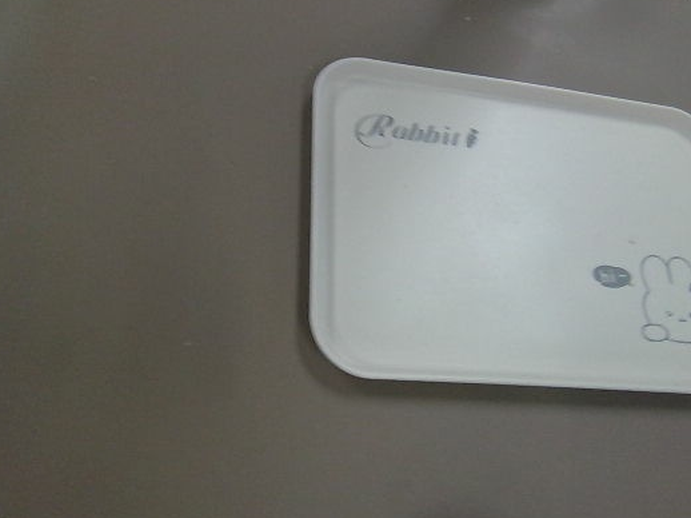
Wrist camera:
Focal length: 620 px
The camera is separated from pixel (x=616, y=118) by 46.6 cm.
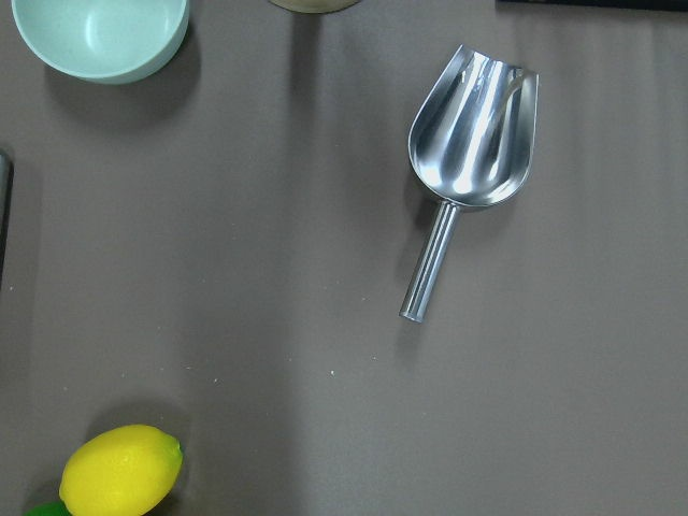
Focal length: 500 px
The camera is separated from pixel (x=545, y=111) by 43.1 cm.
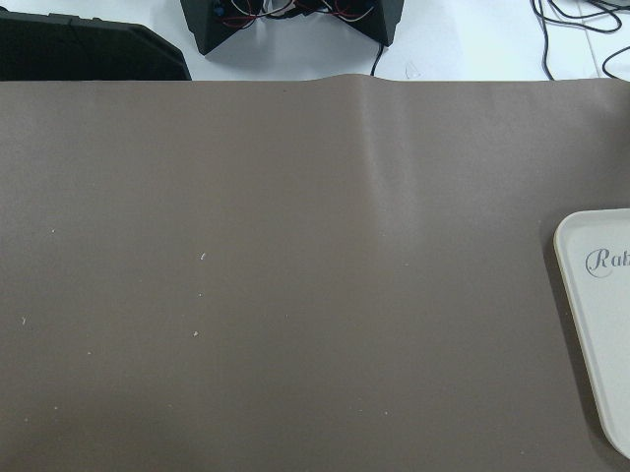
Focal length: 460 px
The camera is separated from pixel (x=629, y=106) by 49.1 cm.
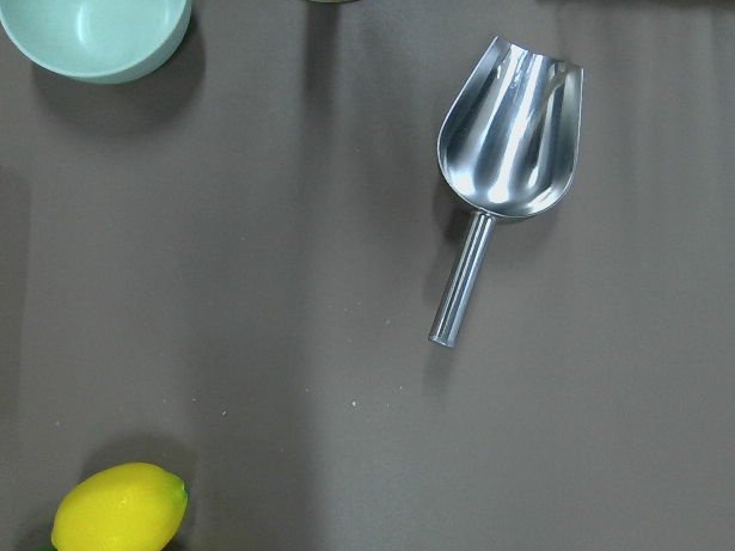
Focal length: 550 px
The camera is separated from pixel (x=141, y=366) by 41.6 cm.
